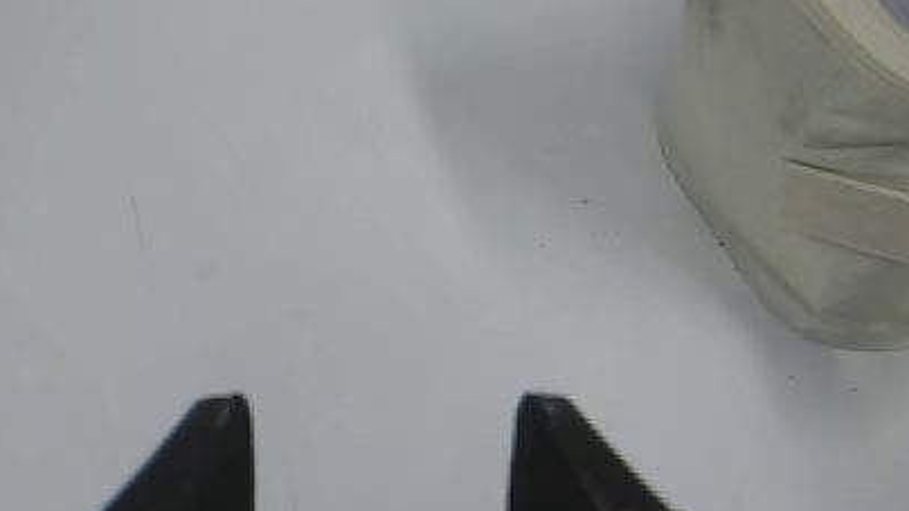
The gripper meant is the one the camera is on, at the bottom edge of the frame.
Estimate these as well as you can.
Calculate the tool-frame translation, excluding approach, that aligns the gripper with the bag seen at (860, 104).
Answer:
6.1 inches to the right / 1.1 inches down
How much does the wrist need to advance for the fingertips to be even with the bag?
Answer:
9.2 inches
